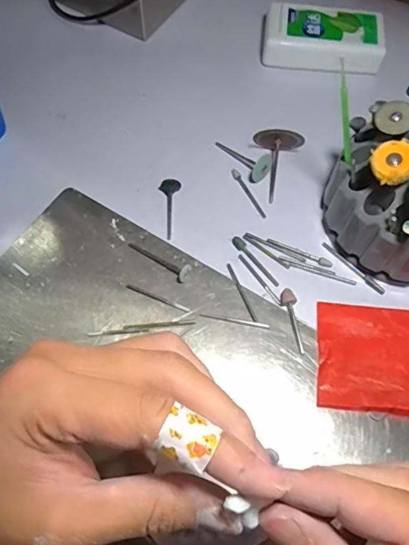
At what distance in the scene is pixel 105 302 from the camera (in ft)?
0.930

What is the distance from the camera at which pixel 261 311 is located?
11.23 inches

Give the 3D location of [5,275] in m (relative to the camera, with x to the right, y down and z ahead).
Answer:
(-0.129, 0.003, 0.291)

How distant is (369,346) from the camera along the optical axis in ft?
0.900

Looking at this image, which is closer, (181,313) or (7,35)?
(181,313)

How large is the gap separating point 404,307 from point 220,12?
0.993ft

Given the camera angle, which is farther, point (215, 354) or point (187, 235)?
point (187, 235)

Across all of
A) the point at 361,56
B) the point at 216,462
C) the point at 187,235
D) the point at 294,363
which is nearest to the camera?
the point at 216,462

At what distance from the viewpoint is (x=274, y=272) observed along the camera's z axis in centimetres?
29.9

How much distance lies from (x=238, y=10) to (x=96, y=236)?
0.842ft

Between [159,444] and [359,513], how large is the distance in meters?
0.066

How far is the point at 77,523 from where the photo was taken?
0.481 feet

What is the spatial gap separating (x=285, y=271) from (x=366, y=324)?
6.0cm

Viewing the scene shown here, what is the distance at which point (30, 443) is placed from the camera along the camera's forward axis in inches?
5.72

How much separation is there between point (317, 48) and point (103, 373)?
0.313 meters

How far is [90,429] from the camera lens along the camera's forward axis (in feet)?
0.469

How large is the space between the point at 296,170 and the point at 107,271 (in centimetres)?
15.4

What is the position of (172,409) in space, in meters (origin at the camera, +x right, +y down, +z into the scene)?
(-0.010, 0.045, 0.146)

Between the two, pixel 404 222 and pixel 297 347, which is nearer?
pixel 404 222

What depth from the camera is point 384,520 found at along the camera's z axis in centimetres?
13.6

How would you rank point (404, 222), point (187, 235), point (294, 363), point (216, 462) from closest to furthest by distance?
point (216, 462), point (404, 222), point (294, 363), point (187, 235)

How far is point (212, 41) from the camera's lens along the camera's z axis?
401mm

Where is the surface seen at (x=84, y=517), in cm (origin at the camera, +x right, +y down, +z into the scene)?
(-4.0, 8.3, 14.8)
